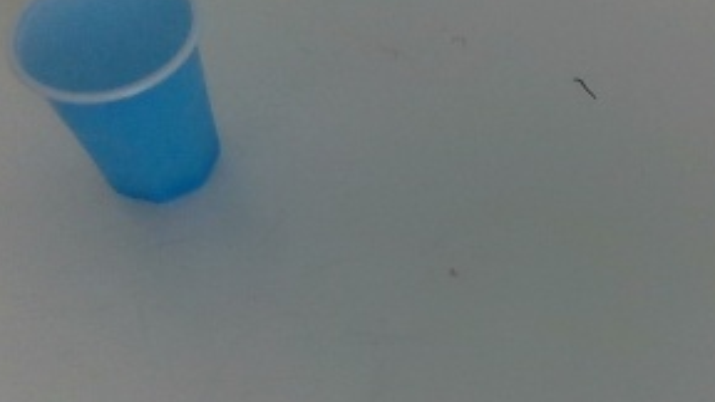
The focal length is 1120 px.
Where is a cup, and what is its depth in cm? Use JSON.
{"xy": [107, 28], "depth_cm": 45.3}
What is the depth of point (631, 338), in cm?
45.1
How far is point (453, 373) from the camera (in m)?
0.445
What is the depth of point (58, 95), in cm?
41.4
